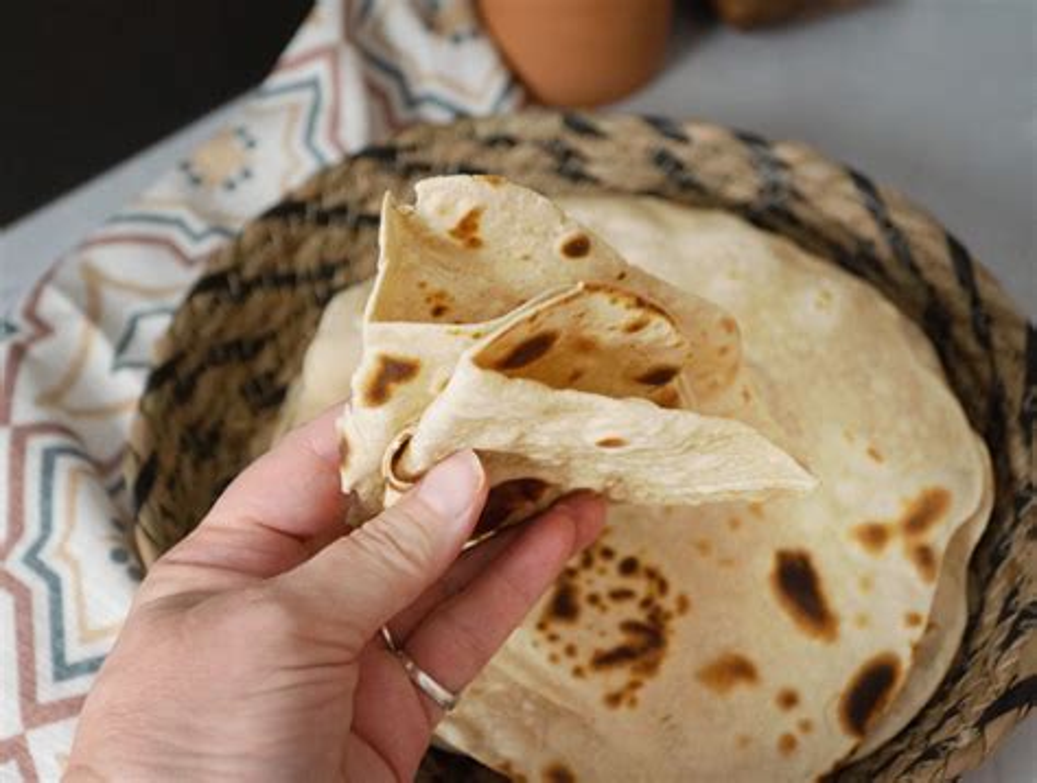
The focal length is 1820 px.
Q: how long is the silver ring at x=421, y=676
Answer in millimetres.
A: Somewhere around 19mm.
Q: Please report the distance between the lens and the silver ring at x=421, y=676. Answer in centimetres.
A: It's 33cm away.
